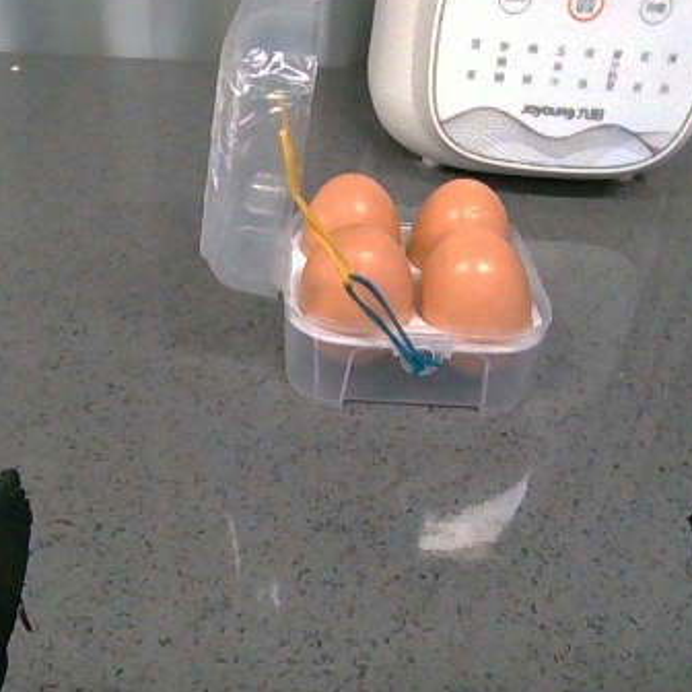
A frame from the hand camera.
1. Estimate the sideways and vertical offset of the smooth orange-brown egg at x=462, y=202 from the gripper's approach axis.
6.2 cm to the right; 5.3 cm down
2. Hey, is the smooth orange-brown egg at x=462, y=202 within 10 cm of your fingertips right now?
No
